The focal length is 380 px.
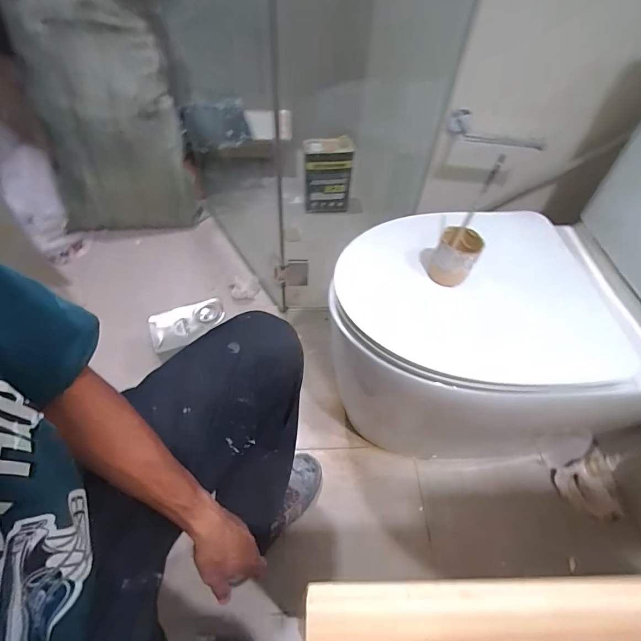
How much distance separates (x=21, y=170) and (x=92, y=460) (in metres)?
1.62

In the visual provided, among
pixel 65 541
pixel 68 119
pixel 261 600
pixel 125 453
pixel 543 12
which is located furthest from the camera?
pixel 68 119

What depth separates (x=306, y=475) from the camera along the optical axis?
0.81 meters

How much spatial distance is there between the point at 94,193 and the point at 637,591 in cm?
162.1

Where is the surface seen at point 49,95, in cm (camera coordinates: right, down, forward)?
(-86.1, -71.4, 121.3)

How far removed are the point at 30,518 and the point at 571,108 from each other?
3.444 feet

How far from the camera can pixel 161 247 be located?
133.3 centimetres

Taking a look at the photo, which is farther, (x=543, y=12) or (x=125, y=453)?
(x=543, y=12)

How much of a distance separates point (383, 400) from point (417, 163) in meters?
0.98

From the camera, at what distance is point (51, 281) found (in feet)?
4.17

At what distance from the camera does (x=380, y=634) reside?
0.663ft

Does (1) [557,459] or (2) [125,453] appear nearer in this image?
(2) [125,453]

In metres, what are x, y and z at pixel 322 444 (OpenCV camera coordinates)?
(0.006, 0.292, 0.896)

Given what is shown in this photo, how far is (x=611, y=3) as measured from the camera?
0.62m

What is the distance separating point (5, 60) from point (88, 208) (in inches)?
19.82

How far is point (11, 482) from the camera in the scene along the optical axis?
0.834ft

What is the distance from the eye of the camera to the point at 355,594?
0.686ft

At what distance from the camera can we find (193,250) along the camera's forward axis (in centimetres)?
128.4

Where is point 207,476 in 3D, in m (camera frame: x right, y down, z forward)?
(-0.151, 0.208, 0.510)

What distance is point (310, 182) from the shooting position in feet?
4.68

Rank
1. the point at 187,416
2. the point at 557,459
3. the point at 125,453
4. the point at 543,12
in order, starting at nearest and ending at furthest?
the point at 125,453 → the point at 187,416 → the point at 543,12 → the point at 557,459

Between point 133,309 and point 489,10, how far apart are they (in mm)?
1172

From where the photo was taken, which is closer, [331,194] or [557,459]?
[557,459]
